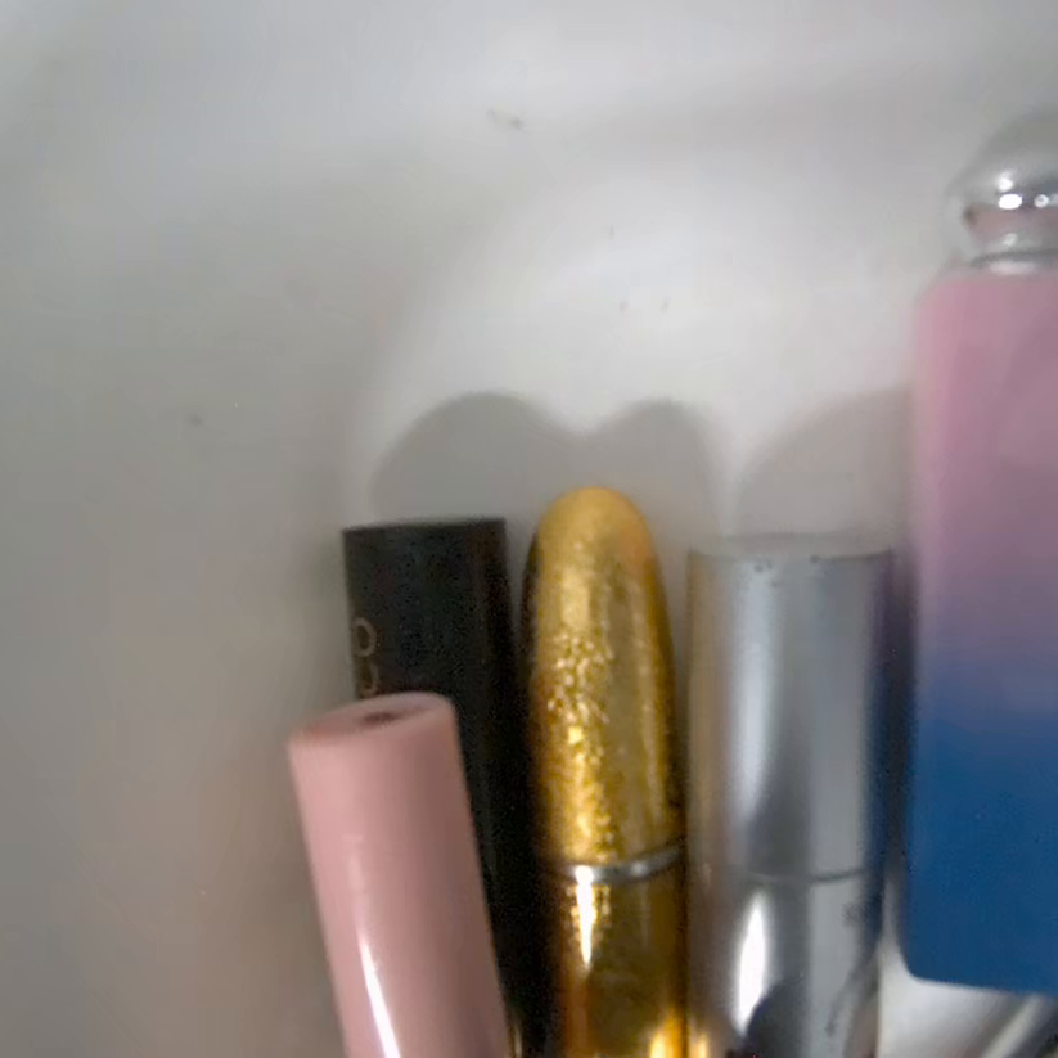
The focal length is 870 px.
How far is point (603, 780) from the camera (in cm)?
9.7
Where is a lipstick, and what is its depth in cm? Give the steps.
Pixel: (602, 654)
Edge pixels: (537, 818), (681, 810)
Size in the image = sqrt((681 - 537)^2 + (818 - 810)^2) = 144 px
Actual size: about 1.6 cm
Distance from the camera = focal length * actual size / size in the image = 870 * 1.6 / 144 = 9.7 cm
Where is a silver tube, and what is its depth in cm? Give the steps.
Pixel: (789, 676)
Edge pixels: (692, 874), (882, 874)
Size in the image = 882 - 692 = 190 px
Actual size: about 2.1 cm
Distance from the camera = focal length * actual size / size in the image = 870 * 2.1 / 190 = 9.6 cm
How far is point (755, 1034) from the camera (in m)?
0.10
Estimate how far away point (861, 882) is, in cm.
9.5
